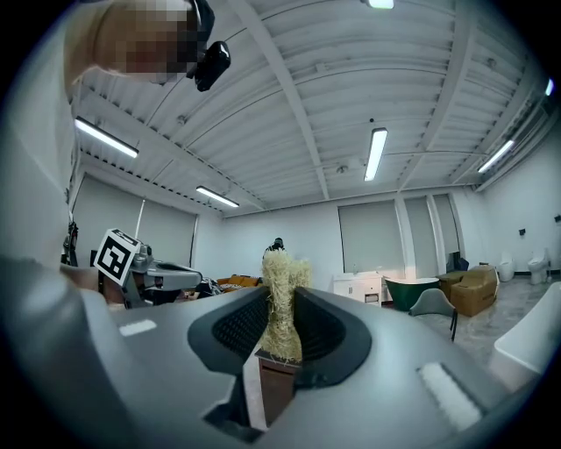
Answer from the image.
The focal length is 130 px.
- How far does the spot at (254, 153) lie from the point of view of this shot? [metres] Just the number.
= 1.948
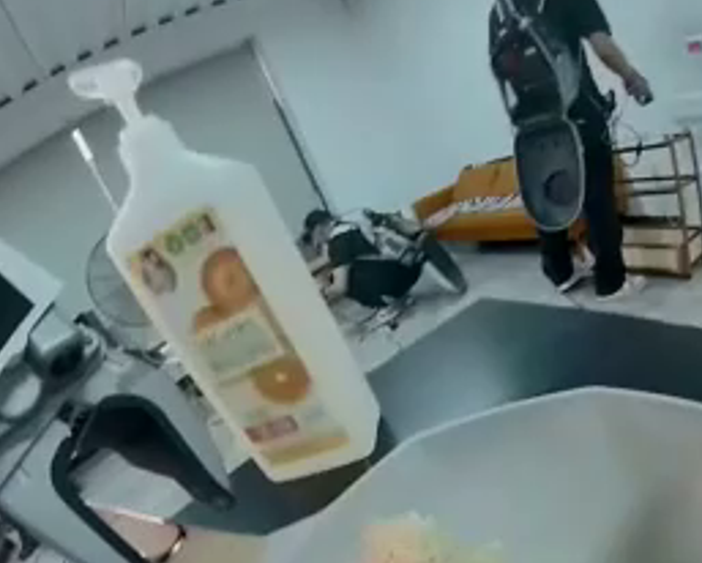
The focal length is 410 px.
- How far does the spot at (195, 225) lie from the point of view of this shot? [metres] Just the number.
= 0.248
